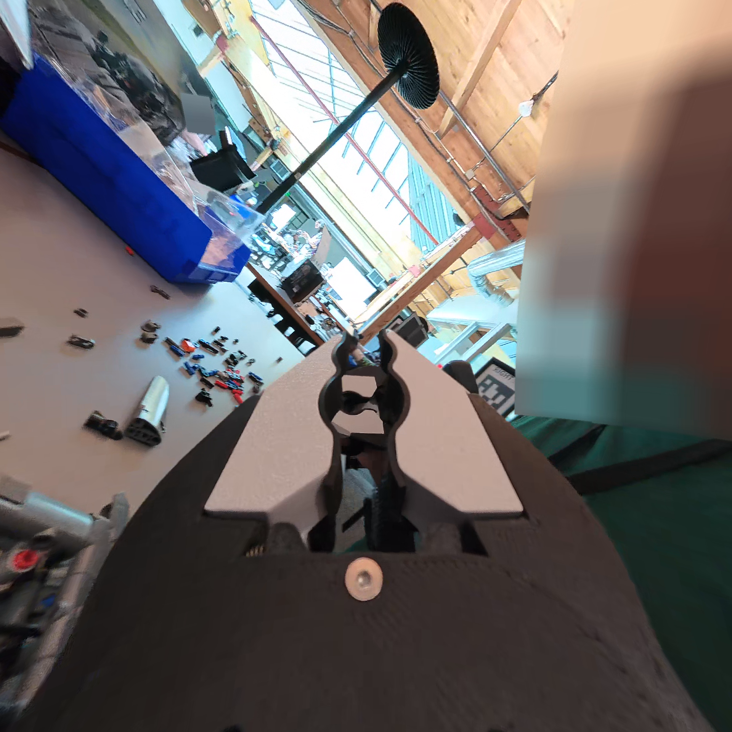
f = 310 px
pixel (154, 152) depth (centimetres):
42.8
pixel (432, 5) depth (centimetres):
300.4
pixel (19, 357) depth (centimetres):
19.3
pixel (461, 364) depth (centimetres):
30.3
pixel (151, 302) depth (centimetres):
37.6
